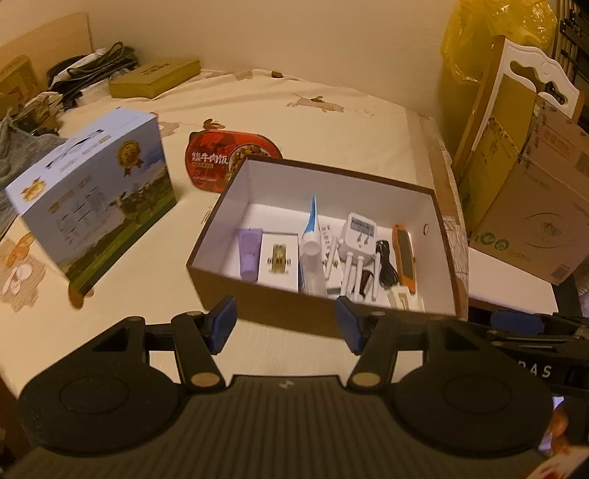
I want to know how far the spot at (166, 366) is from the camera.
13 inches.

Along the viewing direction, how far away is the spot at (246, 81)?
Maybe 39 inches.

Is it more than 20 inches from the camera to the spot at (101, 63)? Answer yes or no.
yes

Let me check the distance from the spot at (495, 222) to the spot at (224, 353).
24 inches

